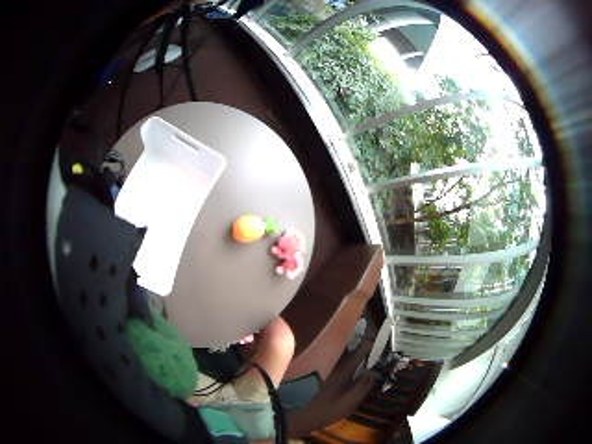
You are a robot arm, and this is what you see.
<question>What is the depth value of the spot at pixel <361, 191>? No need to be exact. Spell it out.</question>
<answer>One hundred fifty-four centimetres.</answer>
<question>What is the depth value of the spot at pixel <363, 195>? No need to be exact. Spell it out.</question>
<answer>One hundred fifty-seven centimetres.</answer>
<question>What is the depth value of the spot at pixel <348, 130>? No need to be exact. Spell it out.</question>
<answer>One hundred thirty-two centimetres.</answer>
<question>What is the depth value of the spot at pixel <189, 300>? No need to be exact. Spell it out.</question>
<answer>Thirty-one centimetres.</answer>
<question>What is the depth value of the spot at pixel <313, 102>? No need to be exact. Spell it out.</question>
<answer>One hundred sixteen centimetres.</answer>
